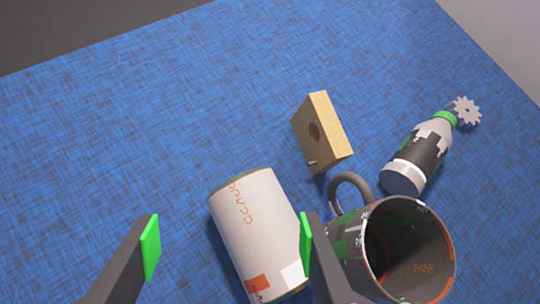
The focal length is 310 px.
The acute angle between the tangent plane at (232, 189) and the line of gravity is 65 deg.
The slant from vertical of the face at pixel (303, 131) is 0 deg.
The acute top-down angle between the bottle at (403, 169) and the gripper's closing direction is 45 deg.
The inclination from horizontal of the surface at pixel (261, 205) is 1 deg.
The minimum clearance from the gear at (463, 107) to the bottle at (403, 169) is 3.0 cm.
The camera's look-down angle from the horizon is 66 deg.
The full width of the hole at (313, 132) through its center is 2.5 cm.
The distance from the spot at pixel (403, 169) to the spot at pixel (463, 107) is 18.4 cm.
